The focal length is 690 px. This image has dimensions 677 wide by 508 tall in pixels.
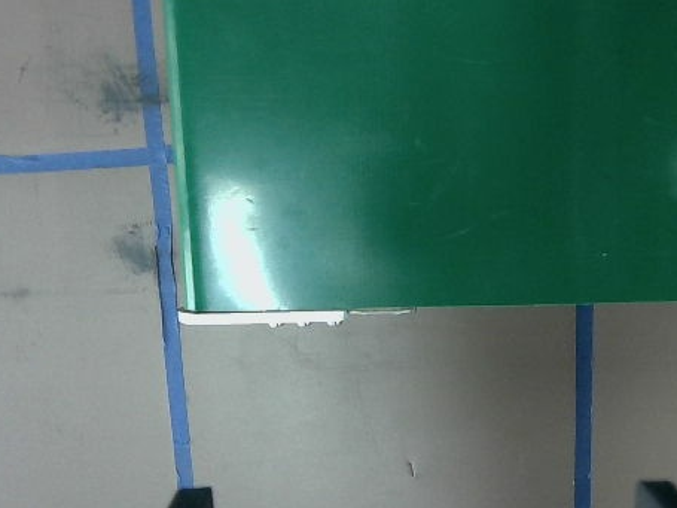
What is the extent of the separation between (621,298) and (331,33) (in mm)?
184

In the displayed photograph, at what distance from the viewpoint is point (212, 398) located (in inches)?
16.40

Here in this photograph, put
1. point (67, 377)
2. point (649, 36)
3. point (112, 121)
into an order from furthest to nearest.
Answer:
point (67, 377) > point (112, 121) > point (649, 36)

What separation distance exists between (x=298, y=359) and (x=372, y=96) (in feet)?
0.555

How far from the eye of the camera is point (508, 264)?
0.323 m

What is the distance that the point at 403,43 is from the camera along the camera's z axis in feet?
1.014

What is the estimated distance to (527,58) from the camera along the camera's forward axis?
1.010 feet

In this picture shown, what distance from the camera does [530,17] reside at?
0.998ft

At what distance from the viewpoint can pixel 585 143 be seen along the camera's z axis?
0.313 m

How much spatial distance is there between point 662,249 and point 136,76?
29.0cm

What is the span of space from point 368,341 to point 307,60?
17.0 cm

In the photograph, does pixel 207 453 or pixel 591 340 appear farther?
pixel 207 453

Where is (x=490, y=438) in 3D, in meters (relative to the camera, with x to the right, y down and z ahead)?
(0.091, 0.110, 0.409)

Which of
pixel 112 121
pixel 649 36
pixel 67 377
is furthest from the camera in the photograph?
pixel 67 377

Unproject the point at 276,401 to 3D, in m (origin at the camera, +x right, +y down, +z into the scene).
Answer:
(-0.037, 0.088, 0.414)

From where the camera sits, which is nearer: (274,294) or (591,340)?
(274,294)

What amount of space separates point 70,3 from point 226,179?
150mm

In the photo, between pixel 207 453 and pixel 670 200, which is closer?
pixel 670 200

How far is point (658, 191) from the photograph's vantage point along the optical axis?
315 millimetres

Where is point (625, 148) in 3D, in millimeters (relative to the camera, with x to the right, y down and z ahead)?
(133, -49, 313)

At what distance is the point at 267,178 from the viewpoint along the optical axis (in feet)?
1.062

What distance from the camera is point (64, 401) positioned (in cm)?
42.3

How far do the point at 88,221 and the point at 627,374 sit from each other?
32.5 centimetres
